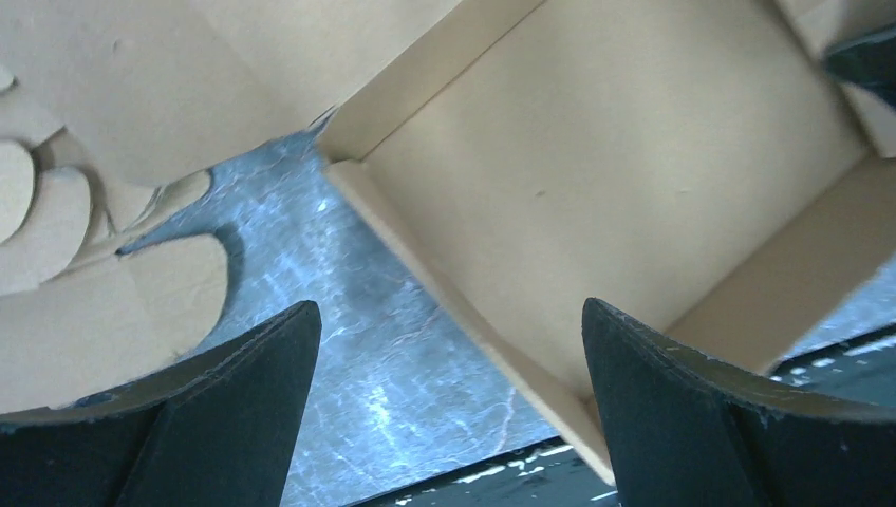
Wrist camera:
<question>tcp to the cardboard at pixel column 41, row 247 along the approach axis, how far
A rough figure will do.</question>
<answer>That'd be 5 centimetres.</answer>
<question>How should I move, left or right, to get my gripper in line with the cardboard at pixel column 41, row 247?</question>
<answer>Left, no doubt.</answer>
